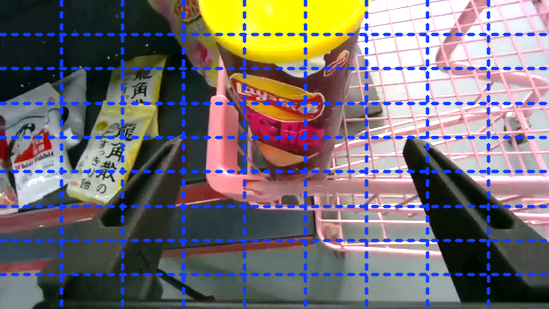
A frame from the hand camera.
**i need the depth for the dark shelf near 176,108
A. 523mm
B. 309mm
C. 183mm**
A. 523mm

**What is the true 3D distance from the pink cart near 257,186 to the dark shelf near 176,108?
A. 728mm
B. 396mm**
B. 396mm

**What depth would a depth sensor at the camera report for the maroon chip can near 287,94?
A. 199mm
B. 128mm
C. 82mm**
B. 128mm

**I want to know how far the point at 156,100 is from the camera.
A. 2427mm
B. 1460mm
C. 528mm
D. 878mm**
C. 528mm

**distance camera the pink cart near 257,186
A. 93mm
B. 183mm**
B. 183mm

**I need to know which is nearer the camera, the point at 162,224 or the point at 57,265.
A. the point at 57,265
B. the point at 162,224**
A. the point at 57,265

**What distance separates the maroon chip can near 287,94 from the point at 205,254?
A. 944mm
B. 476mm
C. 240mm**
A. 944mm

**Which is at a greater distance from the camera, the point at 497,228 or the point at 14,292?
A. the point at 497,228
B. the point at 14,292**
B. the point at 14,292

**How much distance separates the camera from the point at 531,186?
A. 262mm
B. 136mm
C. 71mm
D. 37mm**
B. 136mm

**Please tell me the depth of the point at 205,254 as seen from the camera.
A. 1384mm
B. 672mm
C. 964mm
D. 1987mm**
C. 964mm

